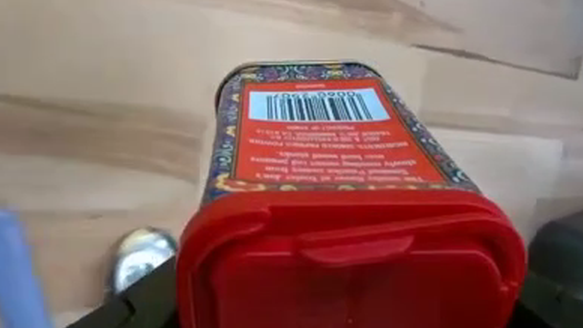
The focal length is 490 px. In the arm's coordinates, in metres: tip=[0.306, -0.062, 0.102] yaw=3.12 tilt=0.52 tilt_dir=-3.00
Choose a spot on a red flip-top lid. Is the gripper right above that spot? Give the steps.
Red flip-top lid: at (350, 286)
Spot straight below the gripper: (163, 146)
Error right in the image ~ -0.022 m (measured parallel to the ground, though from here the point appears right of the landing spot)
Error up in the image ~ 0.016 m (measured parallel to the ground, though from here the point appears below the landing spot)
Image right, in the arm's axes = (cos(yaw), sin(yaw)) = (cos(3.12), sin(3.12)) = (-1.000, 0.022)
Image up, in the arm's axes = (-sin(yaw), cos(yaw)) = (-0.022, -1.000)
Move = error right * image right + error up * image up = -0.022 * (-1.000, 0.022) + 0.016 * (-0.022, -1.000) = (0.022, -0.016) m
New position = tip + move = (0.306, -0.062) + (0.022, -0.016) = (0.328, -0.078) m
Length of the move = sqrt(0.022**2 + (-0.016)**2) = 0.027 m
Lined up (within 0.02 m)? 0.027 >= 0.02, so no
